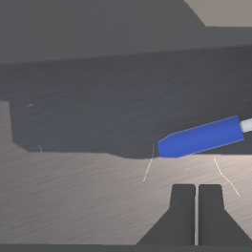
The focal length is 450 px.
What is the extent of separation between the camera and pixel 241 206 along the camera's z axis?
0.736 ft

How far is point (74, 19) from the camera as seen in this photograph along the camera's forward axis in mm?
179

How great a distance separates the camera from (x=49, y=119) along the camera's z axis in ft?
0.752

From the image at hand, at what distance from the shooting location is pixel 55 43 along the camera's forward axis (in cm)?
18.2

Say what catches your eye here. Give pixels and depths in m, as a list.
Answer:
- plug [206, 136]: 0.206 m

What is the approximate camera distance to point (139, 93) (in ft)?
0.716

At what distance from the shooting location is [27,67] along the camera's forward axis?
0.224 meters

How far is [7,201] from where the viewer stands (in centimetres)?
24.4

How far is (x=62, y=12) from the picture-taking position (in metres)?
0.179
